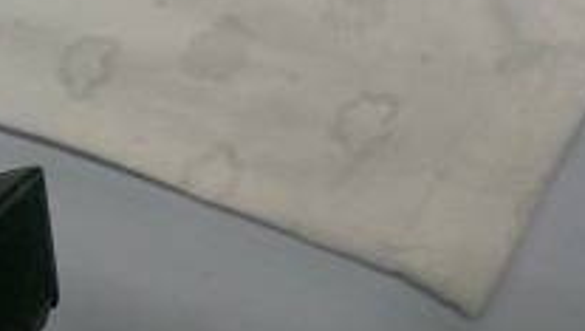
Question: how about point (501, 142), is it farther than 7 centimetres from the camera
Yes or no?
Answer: yes

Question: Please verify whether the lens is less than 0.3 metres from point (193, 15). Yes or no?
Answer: yes

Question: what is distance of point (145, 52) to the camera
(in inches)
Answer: 6.1

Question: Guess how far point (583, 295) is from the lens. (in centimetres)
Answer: 13.6

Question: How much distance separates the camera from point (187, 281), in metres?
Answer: 0.140

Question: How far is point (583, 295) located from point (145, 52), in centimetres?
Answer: 11.8

